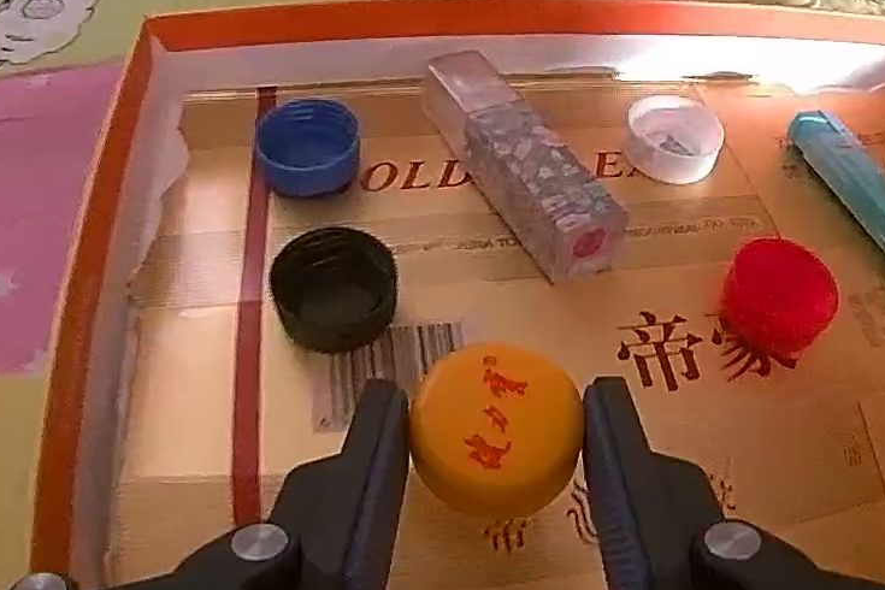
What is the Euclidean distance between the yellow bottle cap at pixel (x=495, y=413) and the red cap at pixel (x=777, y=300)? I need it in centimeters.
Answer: It's about 9.2cm.
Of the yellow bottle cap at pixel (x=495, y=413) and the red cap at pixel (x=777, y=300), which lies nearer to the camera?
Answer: The yellow bottle cap, it seems.
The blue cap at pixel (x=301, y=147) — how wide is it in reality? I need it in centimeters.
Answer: roughly 3.0cm
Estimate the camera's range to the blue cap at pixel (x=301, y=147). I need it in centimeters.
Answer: Its depth is about 20.3cm.
